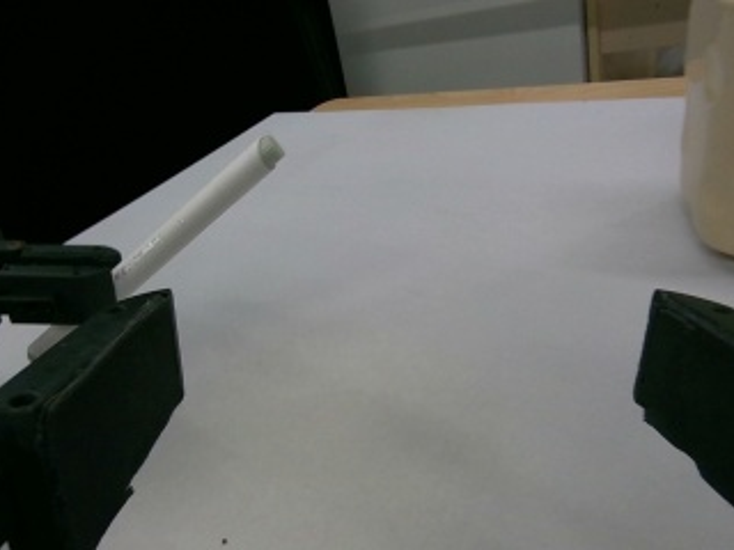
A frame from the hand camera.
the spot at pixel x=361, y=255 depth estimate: 319mm.
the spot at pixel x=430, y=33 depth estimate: 1583mm.
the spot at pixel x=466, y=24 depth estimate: 1494mm.
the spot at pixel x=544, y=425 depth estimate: 186mm.
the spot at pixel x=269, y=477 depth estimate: 202mm.
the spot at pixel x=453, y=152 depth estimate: 403mm.
